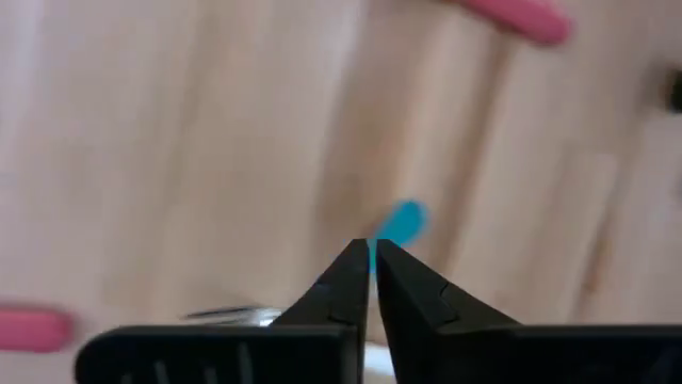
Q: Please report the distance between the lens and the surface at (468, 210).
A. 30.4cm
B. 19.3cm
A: B
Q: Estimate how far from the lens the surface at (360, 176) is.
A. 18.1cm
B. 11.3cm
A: A
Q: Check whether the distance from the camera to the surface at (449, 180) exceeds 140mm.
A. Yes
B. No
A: A
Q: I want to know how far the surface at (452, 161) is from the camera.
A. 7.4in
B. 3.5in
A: A
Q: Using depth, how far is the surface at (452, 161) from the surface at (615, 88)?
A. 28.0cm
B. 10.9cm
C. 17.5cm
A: B
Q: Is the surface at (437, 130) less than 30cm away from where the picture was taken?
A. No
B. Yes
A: B
